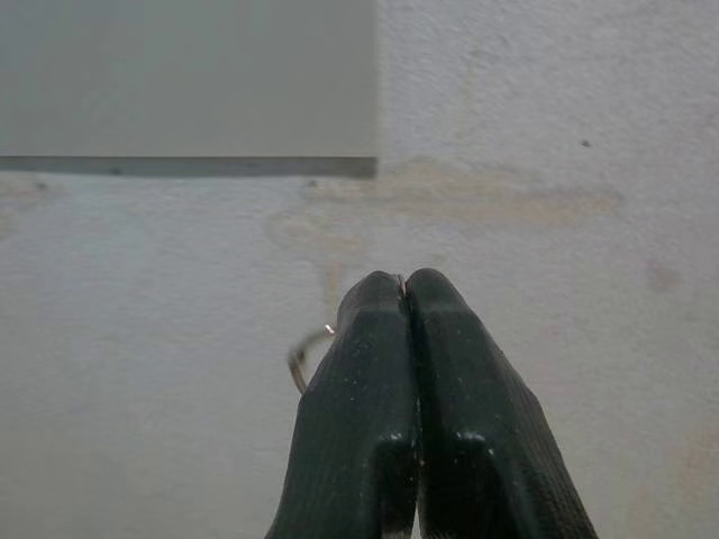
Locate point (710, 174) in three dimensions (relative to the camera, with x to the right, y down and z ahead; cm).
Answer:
(13.3, -3.4, 16.9)

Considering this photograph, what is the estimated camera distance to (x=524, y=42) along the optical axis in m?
0.159

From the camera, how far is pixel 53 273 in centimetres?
23.9

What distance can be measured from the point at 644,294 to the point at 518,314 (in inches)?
2.09

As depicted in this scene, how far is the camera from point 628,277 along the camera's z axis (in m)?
0.192

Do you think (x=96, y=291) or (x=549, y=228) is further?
(x=96, y=291)

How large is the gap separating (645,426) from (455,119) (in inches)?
7.10

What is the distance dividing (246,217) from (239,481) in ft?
0.605

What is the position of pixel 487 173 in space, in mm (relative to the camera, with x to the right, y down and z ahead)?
(52, -37, 182)

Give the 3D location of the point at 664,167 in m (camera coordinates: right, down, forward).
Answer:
(0.117, -0.037, 0.171)

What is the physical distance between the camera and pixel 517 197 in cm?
18.5

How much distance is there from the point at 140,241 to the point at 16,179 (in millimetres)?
66

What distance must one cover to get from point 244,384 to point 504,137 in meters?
0.186

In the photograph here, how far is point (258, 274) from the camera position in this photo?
0.220 m

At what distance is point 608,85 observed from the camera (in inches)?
6.36

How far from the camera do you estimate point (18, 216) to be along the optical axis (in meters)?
0.227

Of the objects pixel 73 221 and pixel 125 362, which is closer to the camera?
pixel 73 221

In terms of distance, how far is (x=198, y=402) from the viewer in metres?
0.265

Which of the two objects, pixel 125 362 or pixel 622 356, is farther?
pixel 125 362

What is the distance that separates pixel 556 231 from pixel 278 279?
0.420 ft

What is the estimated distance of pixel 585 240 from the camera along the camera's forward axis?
0.189m

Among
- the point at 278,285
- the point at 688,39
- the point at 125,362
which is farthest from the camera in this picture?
the point at 125,362

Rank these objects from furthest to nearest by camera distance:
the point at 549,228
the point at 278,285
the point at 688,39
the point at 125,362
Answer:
the point at 125,362 > the point at 278,285 > the point at 549,228 > the point at 688,39
